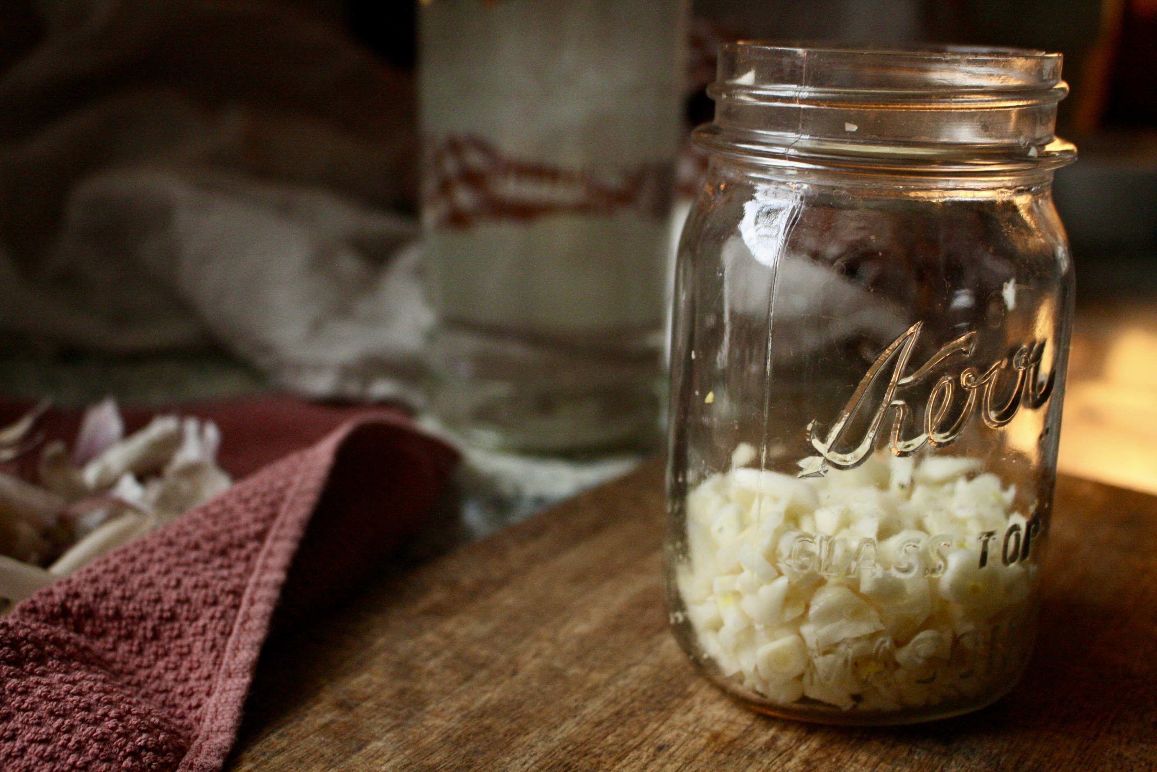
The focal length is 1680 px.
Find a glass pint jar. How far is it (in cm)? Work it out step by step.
Position in the image: (870, 380)
Edge pixels: (842, 722), (893, 52)
Apparent size = sqrt((893 - 842)^2 + (722 - 52)^2) = 672 px
Physical size ≈ 13.1 cm
Depth = focal length * physical size / apparent size = 1680 * 13.1 / 672 = 32.8 cm
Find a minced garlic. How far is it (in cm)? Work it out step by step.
Position in the image: (861, 582)
Edge pixels: (677, 572), (1031, 593)
Apparent size = sqrt((1031 - 677)^2 + (593 - 572)^2) = 355 px
Physical size ≈ 6.9 cm
Depth = focal length * physical size / apparent size = 1680 * 6.9 / 355 = 32.7 cm
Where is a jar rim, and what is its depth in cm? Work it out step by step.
Position in the image: (889, 103)
Edge pixels: (708, 93), (1055, 110)
Apparent size = sqrt((1055 - 708)^2 + (110 - 93)^2) = 347 px
Physical size ≈ 6.6 cm
Depth = focal length * physical size / apparent size = 1680 * 6.6 / 347 = 32.0 cm
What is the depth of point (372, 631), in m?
0.369
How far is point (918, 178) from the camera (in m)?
0.319
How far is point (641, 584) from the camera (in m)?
0.394
